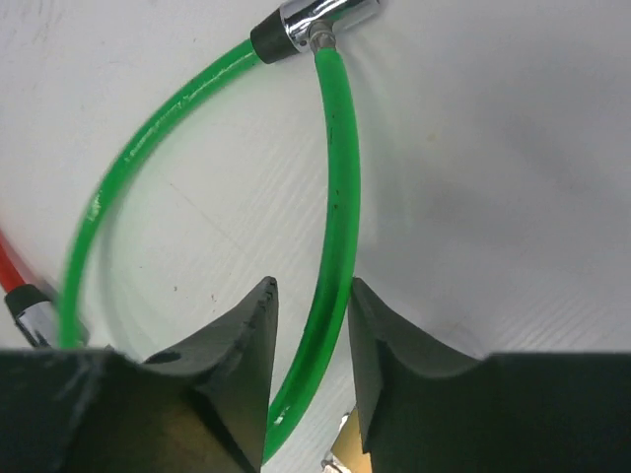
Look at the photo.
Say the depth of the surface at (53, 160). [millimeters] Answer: Approx. 264 millimeters.
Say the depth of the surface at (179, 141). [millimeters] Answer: Approx. 221 millimeters.
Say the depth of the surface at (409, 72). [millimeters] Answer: Approx. 169 millimeters.
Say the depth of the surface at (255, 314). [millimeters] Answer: Approx. 102 millimeters.
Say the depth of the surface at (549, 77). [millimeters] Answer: Approx. 149 millimeters.
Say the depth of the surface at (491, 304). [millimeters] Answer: Approx. 164 millimeters.
